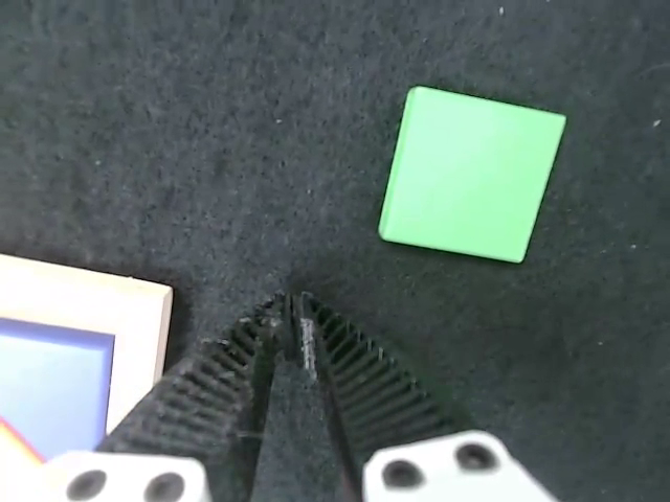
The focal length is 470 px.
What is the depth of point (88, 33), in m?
0.110
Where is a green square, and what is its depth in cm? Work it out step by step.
Pixel: (471, 173)
Endpoints: (455, 252), (487, 99)
Apparent size = sqrt((487 - 455)^2 + (252 - 99)^2) = 156 px
Physical size ≈ 3.6 cm
Distance from the camera = focal length * physical size / apparent size = 470 * 3.6 / 156 = 10.8 cm
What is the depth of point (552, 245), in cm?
12.6
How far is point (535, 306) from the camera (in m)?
0.130
